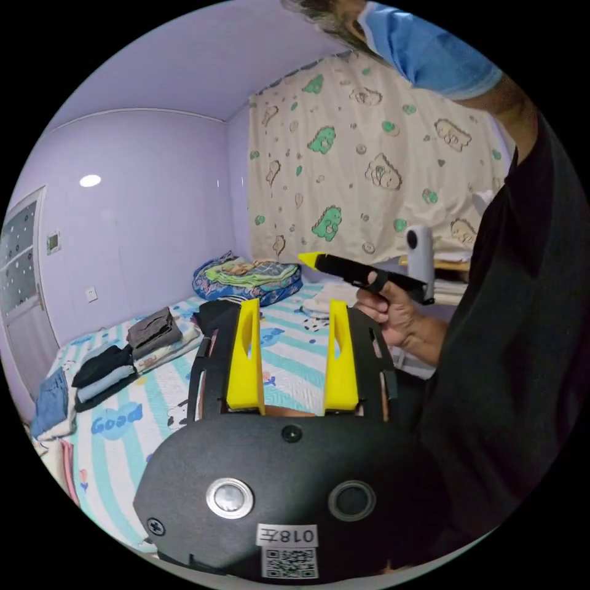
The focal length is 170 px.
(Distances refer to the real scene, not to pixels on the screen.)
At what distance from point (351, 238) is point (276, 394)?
1.31m

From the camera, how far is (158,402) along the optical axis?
0.52 metres

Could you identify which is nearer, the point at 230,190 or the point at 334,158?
the point at 334,158

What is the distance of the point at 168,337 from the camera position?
2.655 ft

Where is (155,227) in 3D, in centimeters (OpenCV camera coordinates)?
(-176.6, -91.5, 159.3)

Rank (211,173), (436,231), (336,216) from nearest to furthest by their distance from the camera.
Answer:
(436,231), (336,216), (211,173)

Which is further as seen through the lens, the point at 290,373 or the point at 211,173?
the point at 211,173

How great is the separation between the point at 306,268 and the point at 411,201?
1209 millimetres

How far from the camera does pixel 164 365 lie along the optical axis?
2.521 feet

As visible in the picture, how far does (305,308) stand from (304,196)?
1.05 m

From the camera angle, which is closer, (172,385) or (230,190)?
(172,385)

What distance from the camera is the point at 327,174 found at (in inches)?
50.34

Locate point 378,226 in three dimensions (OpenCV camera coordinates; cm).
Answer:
(64.8, -59.5, 122.5)

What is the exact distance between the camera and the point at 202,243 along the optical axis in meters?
2.11

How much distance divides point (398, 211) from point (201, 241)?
2.35 metres

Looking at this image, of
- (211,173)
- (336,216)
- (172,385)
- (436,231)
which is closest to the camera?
(172,385)

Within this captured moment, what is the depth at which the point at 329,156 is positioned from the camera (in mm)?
1200

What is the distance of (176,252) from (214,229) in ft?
2.13

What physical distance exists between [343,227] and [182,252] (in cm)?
198.9

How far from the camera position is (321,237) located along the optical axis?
151.4 centimetres

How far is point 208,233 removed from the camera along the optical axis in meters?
2.15

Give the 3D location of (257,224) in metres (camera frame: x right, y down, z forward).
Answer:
(-0.500, -0.935, 1.973)

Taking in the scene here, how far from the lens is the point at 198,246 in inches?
82.10
